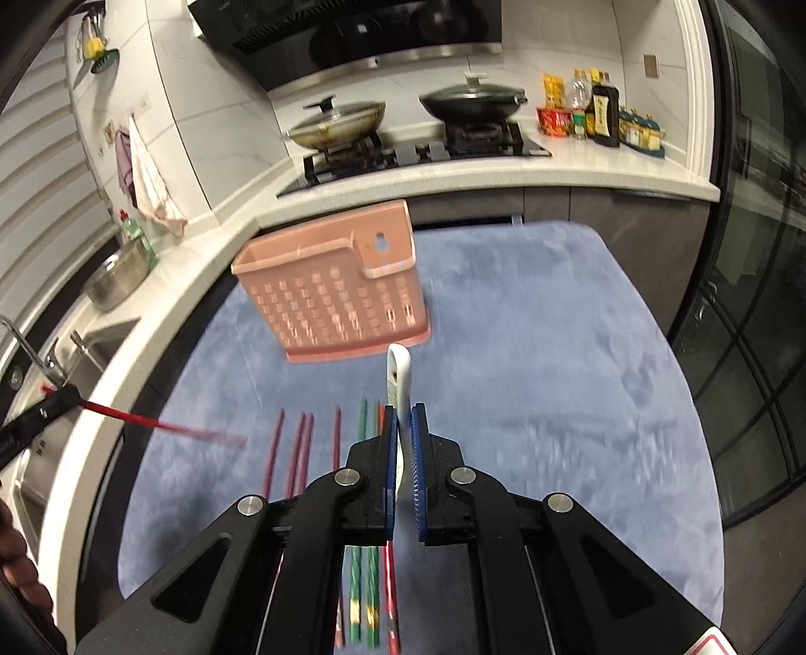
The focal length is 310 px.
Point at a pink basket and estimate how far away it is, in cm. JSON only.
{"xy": [334, 285], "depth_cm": 29.4}
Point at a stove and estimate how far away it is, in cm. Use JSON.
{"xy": [496, 139], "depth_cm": 74.6}
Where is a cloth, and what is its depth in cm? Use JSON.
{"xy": [155, 203], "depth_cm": 59.7}
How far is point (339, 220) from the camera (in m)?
0.31
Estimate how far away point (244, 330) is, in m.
0.45
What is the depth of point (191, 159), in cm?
59.6
